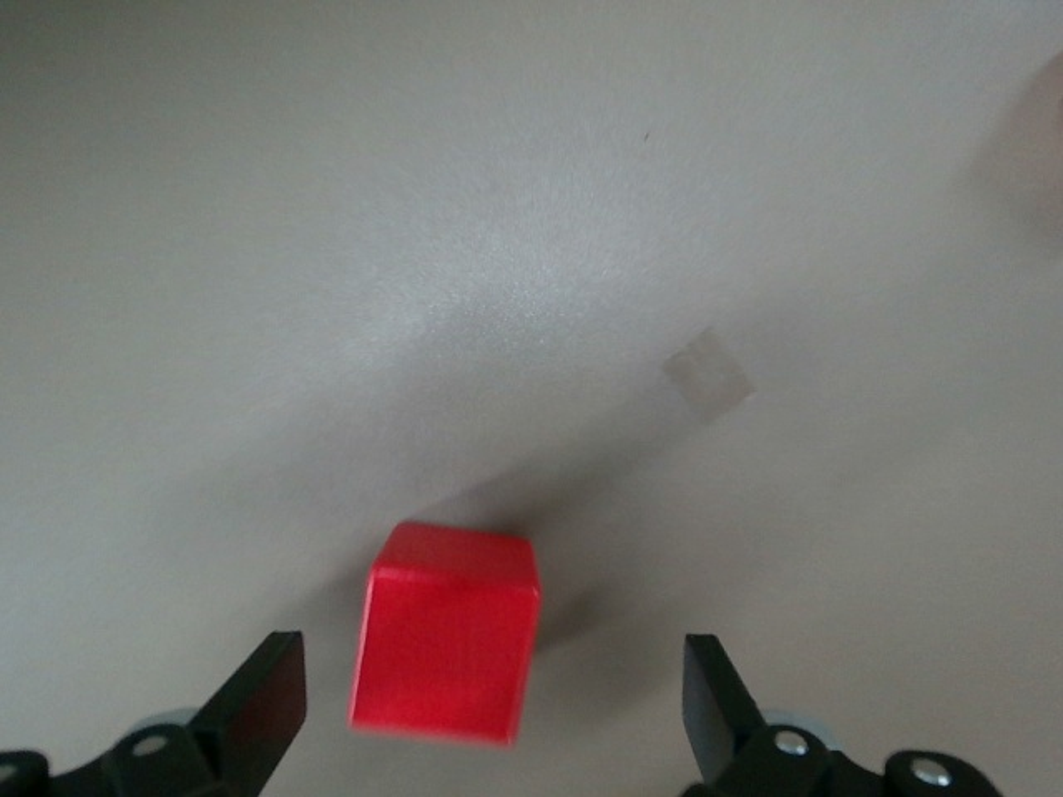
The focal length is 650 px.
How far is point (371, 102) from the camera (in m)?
0.223
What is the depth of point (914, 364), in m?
0.243
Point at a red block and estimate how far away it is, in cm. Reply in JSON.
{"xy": [452, 598], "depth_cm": 18.4}
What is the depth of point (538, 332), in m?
0.233
